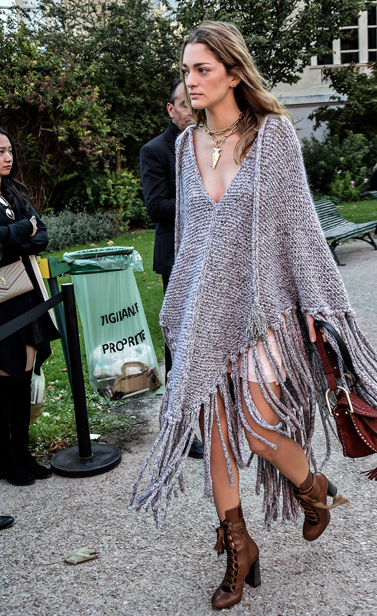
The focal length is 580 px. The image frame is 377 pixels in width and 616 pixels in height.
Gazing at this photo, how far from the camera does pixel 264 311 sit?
2.16 meters

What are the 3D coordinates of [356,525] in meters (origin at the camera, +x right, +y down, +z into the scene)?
(0.76, 0.98, 2.62)

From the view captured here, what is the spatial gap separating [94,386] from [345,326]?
1.99 meters

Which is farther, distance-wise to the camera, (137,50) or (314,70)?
(314,70)

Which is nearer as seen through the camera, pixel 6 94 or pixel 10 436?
pixel 10 436

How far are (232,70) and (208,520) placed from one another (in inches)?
78.9

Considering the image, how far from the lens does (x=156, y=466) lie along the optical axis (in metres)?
2.23

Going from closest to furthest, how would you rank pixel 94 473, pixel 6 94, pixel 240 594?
1. pixel 240 594
2. pixel 94 473
3. pixel 6 94

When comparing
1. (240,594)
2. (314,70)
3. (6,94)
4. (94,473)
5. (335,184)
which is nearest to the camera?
(240,594)

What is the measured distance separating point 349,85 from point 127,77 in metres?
6.23

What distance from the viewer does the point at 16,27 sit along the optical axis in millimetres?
14008

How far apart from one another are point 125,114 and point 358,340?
14175mm

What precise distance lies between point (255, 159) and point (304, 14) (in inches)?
536

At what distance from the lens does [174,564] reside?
2455 mm

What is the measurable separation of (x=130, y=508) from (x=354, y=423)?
930mm

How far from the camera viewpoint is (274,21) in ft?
46.0

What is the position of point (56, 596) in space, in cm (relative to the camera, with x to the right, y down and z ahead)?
(-53, 115, 231)

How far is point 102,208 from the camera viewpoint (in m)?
13.8

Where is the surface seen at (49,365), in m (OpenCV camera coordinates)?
(-1.32, 0.54, 5.49)

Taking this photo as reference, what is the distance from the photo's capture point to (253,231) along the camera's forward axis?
212cm

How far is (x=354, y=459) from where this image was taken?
3256mm

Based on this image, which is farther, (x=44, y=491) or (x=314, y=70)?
(x=314, y=70)

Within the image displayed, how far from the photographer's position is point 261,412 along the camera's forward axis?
219 centimetres
